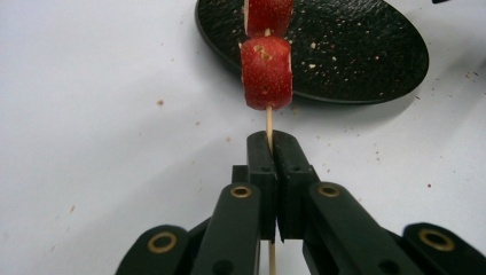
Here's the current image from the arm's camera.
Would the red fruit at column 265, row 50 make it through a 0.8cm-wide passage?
No
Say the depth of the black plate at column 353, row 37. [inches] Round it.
Roughly 9in.
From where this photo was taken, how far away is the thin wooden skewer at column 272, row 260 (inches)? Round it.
It's about 3in away.
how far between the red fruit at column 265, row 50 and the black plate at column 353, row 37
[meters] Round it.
Somewhere around 0.19m.
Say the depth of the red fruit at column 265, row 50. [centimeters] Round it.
Looks like 9cm.
